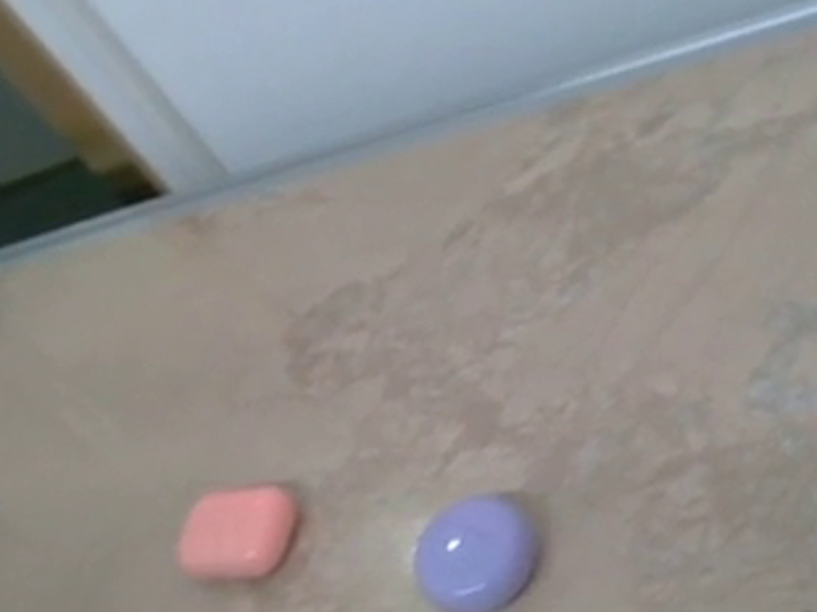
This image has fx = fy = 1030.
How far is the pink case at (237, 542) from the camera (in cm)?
50.3
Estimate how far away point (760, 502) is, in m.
0.372
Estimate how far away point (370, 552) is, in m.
0.454
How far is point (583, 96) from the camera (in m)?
0.581
